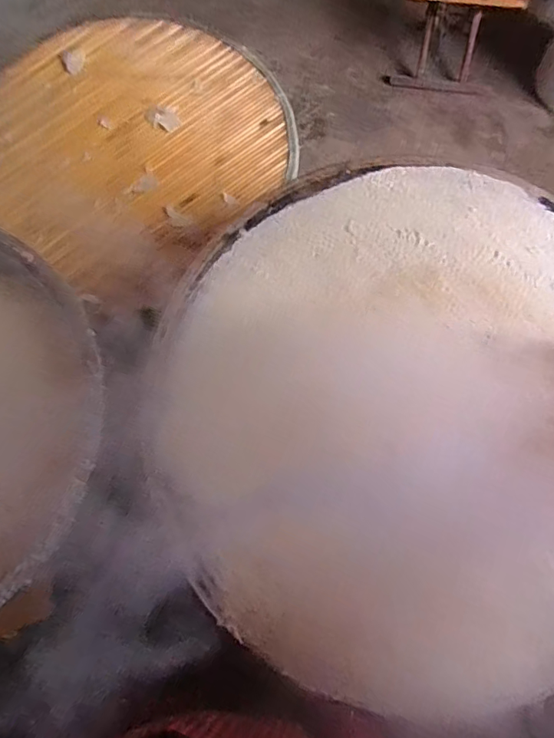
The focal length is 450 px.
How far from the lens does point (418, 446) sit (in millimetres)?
493

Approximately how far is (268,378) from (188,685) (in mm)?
314

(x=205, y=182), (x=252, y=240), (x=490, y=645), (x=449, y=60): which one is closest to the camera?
(x=490, y=645)

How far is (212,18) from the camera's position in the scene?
5.473ft

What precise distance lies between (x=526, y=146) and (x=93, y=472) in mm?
1576

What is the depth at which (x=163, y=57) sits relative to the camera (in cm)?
84.9

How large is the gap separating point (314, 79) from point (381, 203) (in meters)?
1.170

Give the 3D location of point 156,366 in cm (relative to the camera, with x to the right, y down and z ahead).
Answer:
(-13.7, -0.3, 52.9)

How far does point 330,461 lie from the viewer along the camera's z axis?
0.508m

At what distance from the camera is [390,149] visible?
1.392m

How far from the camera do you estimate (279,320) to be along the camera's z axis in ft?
1.747

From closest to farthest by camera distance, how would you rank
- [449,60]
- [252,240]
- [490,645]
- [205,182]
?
[490,645], [252,240], [205,182], [449,60]

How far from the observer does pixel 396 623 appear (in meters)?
0.454

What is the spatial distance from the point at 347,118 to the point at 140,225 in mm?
981

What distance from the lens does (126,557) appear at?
0.471 meters

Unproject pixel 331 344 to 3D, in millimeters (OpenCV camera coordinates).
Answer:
(64, -29, 522)

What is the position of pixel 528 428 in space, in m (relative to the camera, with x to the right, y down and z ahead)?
(0.277, 0.065, 0.474)

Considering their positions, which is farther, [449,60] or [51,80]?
[449,60]

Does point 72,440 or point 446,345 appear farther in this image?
point 72,440

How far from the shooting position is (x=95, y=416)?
1.857 feet

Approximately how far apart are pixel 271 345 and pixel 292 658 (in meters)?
0.332

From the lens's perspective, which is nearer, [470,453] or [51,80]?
[470,453]

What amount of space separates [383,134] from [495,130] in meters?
0.353
